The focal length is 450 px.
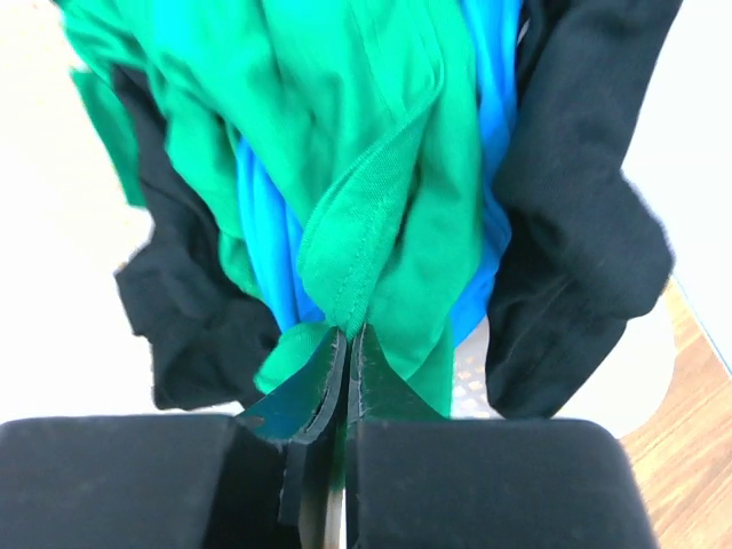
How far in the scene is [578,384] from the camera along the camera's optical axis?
0.199 metres

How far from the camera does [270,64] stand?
0.512 feet

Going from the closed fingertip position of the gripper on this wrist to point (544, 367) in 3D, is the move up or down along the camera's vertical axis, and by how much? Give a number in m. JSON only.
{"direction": "down", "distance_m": 0.020}

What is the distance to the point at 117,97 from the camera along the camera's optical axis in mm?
217

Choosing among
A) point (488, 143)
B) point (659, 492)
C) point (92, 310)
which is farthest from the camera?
point (659, 492)

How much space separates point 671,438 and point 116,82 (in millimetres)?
414

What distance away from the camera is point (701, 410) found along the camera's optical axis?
0.329m

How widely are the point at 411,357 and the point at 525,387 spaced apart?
0.072 metres

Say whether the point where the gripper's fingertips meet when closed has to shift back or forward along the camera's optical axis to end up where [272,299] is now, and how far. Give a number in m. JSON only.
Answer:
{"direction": "forward", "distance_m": 0.027}

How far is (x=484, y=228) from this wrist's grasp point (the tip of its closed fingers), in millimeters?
63

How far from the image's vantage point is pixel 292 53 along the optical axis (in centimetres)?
14.9

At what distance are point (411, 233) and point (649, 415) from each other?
0.145m

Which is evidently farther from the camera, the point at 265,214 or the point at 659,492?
the point at 659,492

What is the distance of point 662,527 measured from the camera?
317 mm

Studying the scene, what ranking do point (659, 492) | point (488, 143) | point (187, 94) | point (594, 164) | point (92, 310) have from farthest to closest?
point (659, 492) > point (92, 310) > point (187, 94) > point (488, 143) > point (594, 164)

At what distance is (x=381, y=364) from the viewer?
0.347ft

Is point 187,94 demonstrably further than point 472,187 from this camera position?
Yes

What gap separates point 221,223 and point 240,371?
0.268 feet

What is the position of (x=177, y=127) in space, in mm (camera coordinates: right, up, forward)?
(-81, 64, 190)

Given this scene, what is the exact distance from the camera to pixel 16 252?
25.3 centimetres

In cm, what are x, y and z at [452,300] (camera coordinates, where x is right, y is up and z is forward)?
(2.9, -0.8, 15.5)

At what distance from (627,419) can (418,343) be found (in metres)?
0.120

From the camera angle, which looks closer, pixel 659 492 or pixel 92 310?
pixel 92 310

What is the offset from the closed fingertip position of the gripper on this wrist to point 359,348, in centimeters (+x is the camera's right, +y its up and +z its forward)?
(0.3, 0.1, -3.1)

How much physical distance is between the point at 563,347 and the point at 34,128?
30.6 cm

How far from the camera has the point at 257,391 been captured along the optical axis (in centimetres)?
24.1

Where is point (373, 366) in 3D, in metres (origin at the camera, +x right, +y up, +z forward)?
(0.001, -0.020, 0.103)
